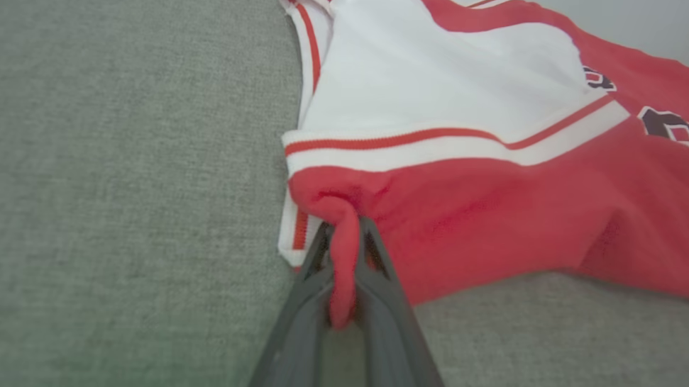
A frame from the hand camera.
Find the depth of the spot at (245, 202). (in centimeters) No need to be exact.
11
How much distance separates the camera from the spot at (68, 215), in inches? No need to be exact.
4
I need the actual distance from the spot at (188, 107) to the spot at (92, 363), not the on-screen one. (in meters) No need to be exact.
0.09
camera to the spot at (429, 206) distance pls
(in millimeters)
119
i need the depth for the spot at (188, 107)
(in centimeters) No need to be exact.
13
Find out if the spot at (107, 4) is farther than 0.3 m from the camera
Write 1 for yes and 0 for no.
0
